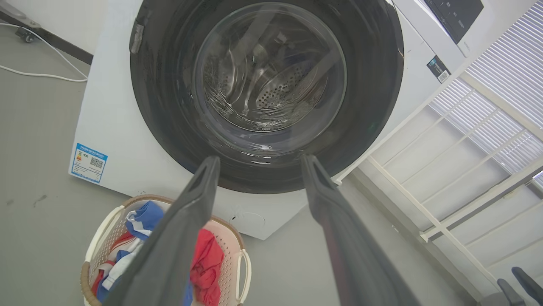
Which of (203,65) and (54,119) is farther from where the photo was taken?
(54,119)

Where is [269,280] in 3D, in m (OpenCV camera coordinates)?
(-0.001, 0.433, 0.662)

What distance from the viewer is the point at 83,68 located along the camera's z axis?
85.6cm

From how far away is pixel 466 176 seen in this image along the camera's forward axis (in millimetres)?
1493

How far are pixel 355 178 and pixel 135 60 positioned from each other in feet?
5.755

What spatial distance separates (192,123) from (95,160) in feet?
0.898

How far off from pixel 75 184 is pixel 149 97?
375 mm

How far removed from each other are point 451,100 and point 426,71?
1.509m

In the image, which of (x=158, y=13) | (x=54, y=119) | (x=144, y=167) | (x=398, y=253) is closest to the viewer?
(x=158, y=13)

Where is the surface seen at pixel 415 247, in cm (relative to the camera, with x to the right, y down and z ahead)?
(111.7, 77.8, 154.0)

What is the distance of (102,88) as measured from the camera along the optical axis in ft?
1.295

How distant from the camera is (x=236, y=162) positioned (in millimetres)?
483

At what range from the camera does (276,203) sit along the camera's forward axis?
61.7 cm

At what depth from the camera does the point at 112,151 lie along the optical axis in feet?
1.564

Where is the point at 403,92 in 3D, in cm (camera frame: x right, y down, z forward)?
(28.6, -11.4, 43.6)

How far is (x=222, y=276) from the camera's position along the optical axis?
51.5 centimetres

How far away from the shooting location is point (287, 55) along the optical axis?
413 millimetres

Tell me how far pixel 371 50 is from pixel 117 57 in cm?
44.9

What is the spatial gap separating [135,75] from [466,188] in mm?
2111

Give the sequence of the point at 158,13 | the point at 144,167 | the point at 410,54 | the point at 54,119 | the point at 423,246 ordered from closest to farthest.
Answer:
the point at 158,13
the point at 410,54
the point at 144,167
the point at 54,119
the point at 423,246

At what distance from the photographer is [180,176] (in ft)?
1.740

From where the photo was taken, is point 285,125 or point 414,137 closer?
point 285,125

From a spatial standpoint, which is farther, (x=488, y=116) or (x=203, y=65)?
(x=488, y=116)
